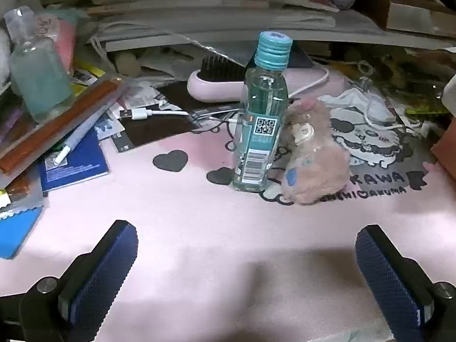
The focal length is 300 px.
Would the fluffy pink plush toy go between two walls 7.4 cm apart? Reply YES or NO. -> YES
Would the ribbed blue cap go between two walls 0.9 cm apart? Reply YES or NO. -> NO
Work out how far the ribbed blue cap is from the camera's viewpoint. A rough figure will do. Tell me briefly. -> That's 17 cm.
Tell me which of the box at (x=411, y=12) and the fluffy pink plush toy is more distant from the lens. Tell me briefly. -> The box sits farther back.
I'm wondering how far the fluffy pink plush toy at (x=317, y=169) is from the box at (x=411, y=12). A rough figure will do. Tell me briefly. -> Best guess: 32 cm.
